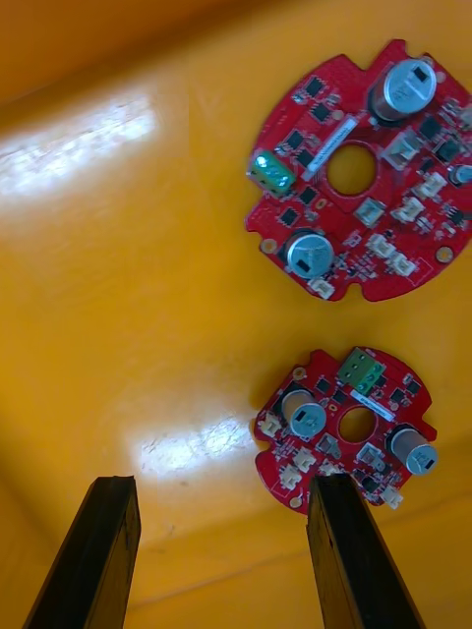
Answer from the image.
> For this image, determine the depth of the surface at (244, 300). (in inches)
Its depth is about 6.7in.
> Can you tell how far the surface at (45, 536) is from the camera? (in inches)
Its depth is about 8.2in.
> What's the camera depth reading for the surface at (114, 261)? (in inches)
6.3in.
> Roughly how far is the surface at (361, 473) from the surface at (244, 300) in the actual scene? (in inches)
That's roughly 4.2in.
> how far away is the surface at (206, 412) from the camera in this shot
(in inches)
Around 7.4in.
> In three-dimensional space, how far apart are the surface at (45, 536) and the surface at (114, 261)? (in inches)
Roughly 6.4in in a straight line.
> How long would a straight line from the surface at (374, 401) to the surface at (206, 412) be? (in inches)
3.2in or so.
